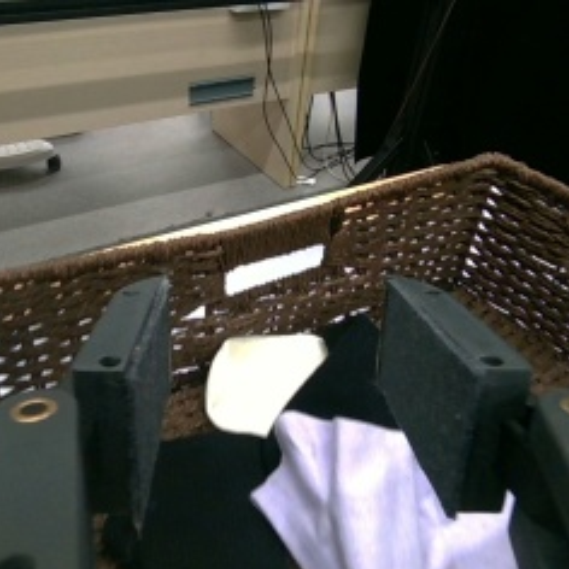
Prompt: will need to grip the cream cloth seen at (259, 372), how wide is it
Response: Something like 5.4 centimetres.

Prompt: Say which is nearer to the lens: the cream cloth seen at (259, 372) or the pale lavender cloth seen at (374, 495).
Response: Going with the pale lavender cloth.

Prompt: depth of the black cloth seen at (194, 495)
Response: The black cloth seen at (194, 495) sits about 28.3 centimetres away.

